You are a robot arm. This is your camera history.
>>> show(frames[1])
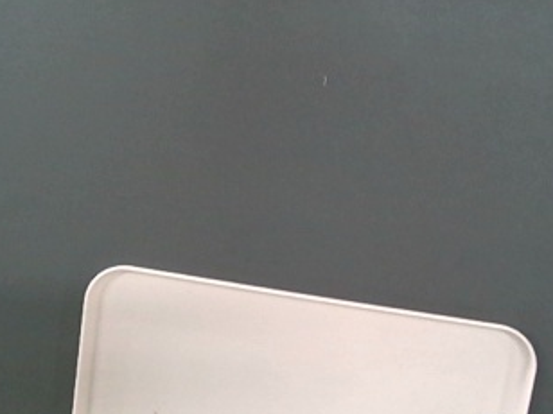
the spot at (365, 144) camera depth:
56.2 centimeters
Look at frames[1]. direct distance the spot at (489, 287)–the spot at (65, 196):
36.2 centimeters
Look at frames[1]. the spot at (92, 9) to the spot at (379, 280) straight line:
32.4 centimeters
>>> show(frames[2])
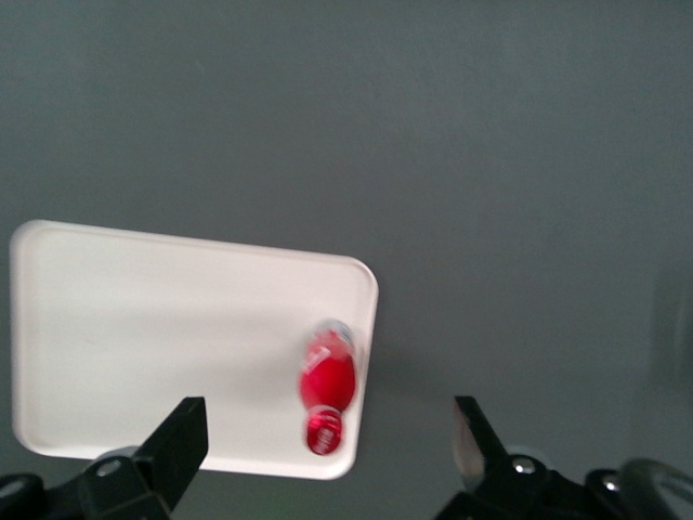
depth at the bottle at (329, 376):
35.8 centimeters
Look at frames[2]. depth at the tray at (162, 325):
44.0 centimeters
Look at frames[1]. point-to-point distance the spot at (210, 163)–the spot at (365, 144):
12.8 centimeters
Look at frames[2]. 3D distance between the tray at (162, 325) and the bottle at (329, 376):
20.1 centimeters
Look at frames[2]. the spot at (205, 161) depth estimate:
41.3 centimeters
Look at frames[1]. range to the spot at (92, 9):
56.5 centimeters
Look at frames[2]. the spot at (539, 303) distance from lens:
46.7 centimeters
